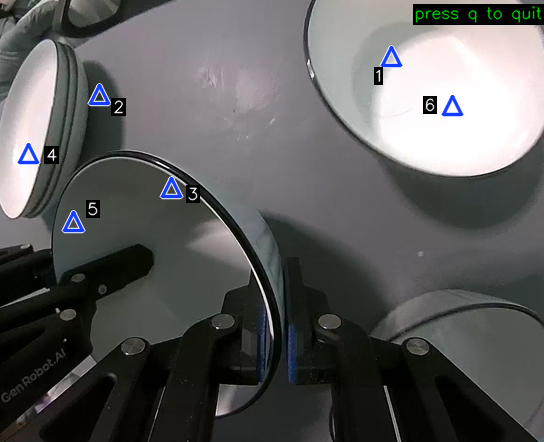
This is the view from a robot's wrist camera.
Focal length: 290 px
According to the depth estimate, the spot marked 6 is 0.12 m from the camera.
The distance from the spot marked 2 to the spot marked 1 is 0.23 m.
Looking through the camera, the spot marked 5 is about 0.11 m away.
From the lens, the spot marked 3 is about 0.12 m away.
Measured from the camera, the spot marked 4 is 0.23 m away.
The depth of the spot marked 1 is 0.13 m.
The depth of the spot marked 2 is 0.20 m.
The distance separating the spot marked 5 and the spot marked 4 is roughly 0.23 m.
